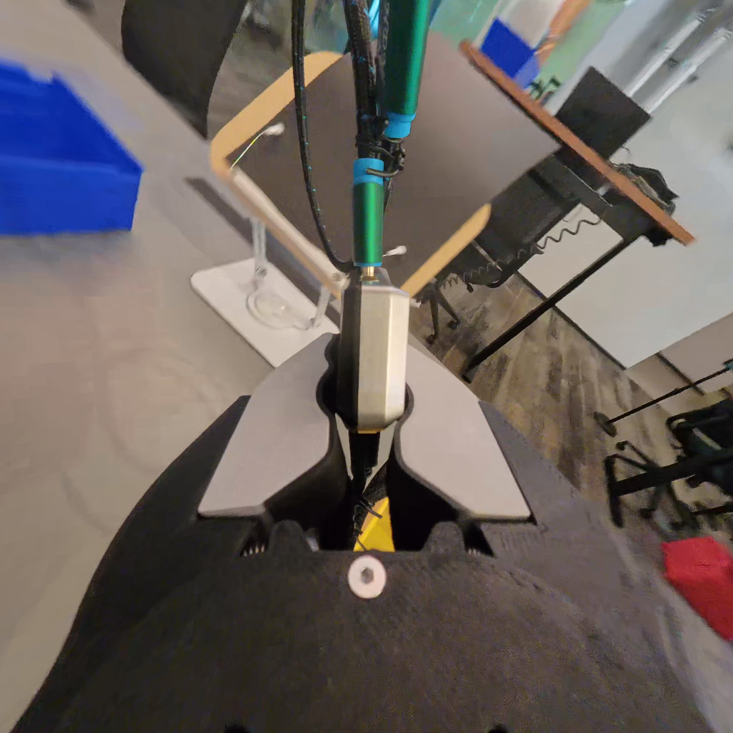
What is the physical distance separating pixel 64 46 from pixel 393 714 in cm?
121.5

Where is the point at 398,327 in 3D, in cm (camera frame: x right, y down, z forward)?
(0.8, -1.0, 8.1)

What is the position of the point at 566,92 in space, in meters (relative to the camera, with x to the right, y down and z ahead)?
(2.021, -2.765, 3.109)

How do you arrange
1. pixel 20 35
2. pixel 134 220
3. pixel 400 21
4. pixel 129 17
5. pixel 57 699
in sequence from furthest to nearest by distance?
pixel 129 17
pixel 20 35
pixel 134 220
pixel 400 21
pixel 57 699

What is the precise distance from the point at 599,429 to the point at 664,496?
675mm

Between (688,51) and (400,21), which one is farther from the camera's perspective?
(688,51)

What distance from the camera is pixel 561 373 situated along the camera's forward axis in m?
2.971

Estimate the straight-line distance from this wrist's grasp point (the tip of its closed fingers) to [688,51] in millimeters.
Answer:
4765

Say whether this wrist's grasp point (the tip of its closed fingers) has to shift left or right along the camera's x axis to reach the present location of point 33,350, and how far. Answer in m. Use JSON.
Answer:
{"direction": "left", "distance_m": 0.352}

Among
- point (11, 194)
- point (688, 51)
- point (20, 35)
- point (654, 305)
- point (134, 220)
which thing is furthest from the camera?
point (654, 305)

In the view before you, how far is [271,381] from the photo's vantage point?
9.8cm

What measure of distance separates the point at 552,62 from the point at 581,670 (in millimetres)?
4646

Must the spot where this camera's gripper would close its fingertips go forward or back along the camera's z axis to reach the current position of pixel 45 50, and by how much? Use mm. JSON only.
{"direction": "forward", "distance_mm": 503}

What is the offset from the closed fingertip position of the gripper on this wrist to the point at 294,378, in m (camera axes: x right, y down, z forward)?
(-0.024, 0.014, -0.044)

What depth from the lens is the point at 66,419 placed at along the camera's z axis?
305 millimetres

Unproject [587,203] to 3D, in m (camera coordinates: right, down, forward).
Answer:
(0.951, -0.700, 1.322)

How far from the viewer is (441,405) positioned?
0.296 ft

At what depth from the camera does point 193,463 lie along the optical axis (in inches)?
2.82

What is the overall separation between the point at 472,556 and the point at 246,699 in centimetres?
3.7

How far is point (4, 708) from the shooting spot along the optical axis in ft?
0.661

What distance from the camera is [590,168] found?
1.263m

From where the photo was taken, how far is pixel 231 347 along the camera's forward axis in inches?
17.72

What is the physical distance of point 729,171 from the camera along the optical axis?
9.590 ft

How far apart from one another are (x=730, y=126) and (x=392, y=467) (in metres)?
4.842

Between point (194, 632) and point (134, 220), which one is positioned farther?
point (134, 220)

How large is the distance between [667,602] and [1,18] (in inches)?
131.23

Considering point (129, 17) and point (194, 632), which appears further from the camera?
point (129, 17)
